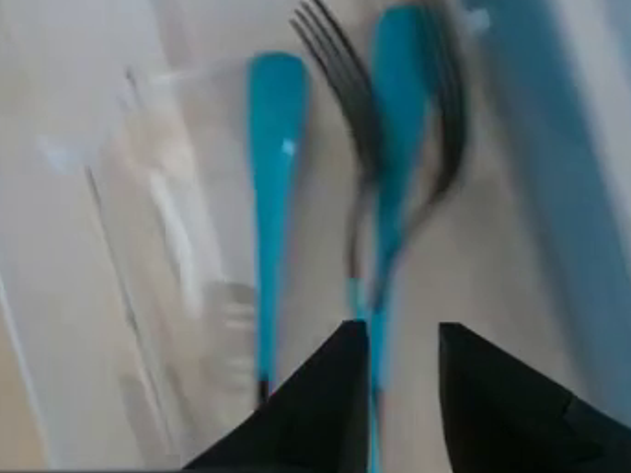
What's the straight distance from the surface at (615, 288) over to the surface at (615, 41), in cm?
About 7.7 centimeters.

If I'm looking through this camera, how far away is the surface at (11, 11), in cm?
About 19.0 centimeters.

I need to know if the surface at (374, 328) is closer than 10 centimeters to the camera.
No.

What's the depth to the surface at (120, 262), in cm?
About 18.5 centimeters.

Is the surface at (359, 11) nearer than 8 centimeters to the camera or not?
No.

